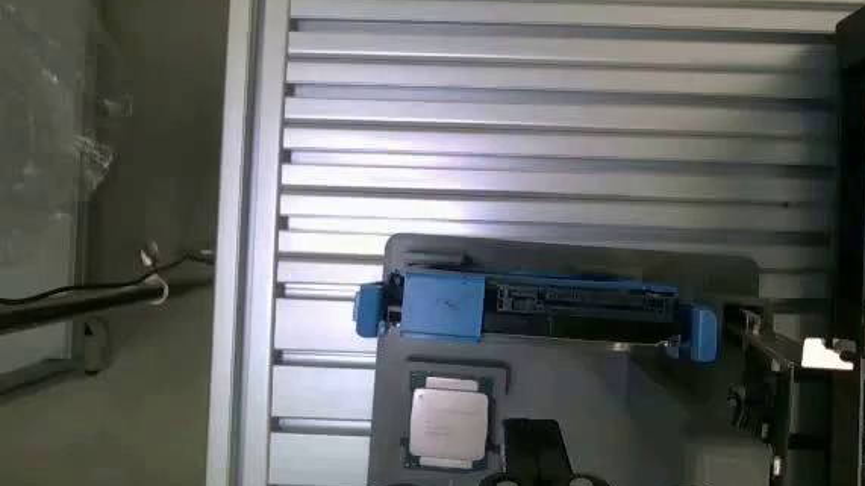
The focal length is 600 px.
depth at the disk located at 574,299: 7.6 inches.
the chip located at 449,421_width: 1.7 inches.
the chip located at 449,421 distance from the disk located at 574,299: 6.4 inches.
